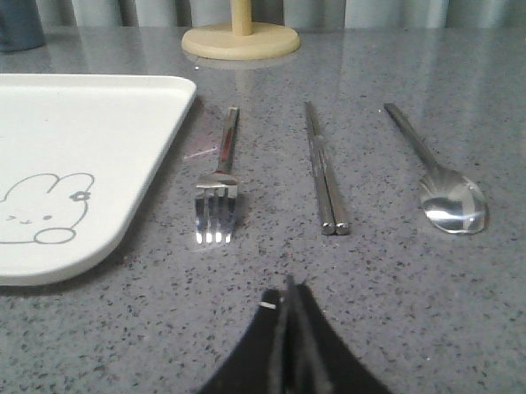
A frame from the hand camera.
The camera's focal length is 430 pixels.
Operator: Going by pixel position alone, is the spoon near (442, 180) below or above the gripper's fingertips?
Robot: above
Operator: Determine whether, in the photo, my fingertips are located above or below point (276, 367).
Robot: above
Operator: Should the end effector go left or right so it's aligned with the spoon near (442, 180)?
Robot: right
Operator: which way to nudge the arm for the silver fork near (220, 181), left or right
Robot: left
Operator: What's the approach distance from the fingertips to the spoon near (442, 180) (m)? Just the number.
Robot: 0.158
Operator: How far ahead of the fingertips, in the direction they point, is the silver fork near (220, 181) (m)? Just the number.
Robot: 0.123
